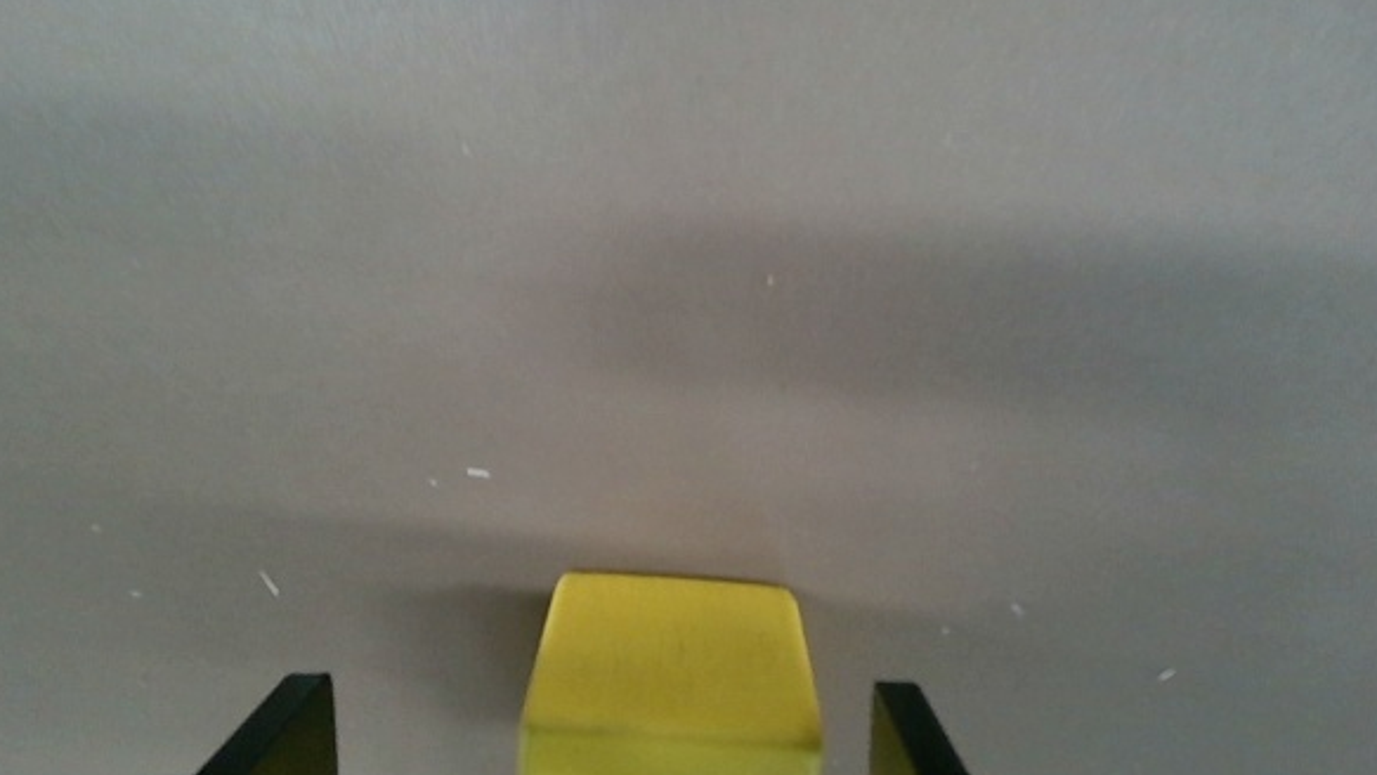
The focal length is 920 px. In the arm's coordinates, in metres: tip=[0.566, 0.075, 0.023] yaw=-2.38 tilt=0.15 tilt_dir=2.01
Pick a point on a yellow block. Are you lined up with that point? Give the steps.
Yellow block: pixel (671, 752)
Where the gripper would land: (611, 702)
Offset right in the picture ~ 0.012 m
Offset up in the picture ~ 0.005 m (measured parallel to the ground, though from here the point appears below the landing spot)
Picture right, in the arm's axes = (cos(yaw), sin(yaw)) = (cos(-2.38), sin(-2.38)) = (-0.724, -0.690)
Picture up, in the arm's axes = (-sin(yaw), cos(yaw)) = (0.690, -0.724)
Move = offset right * picture right + offset up * picture up = 0.012 * (-0.724, -0.690) + 0.005 * (0.690, -0.724) = (-0.005, -0.012) m
Goal = tip + move = (0.566, 0.075) + (-0.005, -0.012) = (0.561, 0.063) m
Distance to move = sqrt((-0.005)**2 + (-0.012)**2) = 0.013 m
Lined up (within 0.02 m)? 0.013 < 0.02, so yes
